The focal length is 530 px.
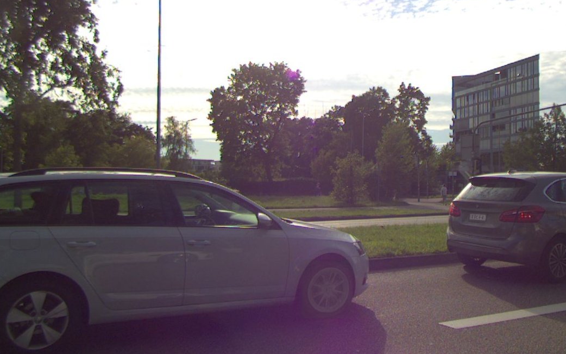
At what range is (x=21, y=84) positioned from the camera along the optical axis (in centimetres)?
1960

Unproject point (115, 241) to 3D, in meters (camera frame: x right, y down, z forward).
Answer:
(-1.39, 0.51, 4.59)

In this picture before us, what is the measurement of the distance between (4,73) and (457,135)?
2608cm

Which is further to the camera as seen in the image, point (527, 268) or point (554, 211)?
point (527, 268)

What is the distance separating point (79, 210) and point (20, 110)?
19426 mm

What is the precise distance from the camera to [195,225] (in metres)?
4.96

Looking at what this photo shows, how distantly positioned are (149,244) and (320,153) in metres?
72.5

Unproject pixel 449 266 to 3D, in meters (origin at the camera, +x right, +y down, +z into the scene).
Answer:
(2.67, 1.36, 8.40)

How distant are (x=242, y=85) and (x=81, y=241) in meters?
76.4

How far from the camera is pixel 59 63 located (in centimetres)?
2095

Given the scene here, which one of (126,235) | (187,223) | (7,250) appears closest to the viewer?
(7,250)

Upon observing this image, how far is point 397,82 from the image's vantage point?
7714cm

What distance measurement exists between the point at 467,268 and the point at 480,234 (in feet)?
2.06

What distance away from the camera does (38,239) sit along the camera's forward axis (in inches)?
172

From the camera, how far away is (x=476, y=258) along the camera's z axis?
8.69m

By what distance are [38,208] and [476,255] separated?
698 cm

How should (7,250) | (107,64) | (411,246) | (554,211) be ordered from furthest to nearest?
(107,64)
(411,246)
(554,211)
(7,250)

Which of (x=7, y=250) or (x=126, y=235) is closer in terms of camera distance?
(x=7, y=250)

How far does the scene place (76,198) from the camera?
5091mm

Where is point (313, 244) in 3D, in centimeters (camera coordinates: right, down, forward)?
(32, 66, 549)

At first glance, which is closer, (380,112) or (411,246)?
(411,246)

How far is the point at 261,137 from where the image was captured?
257 feet

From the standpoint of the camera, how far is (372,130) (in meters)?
79.2
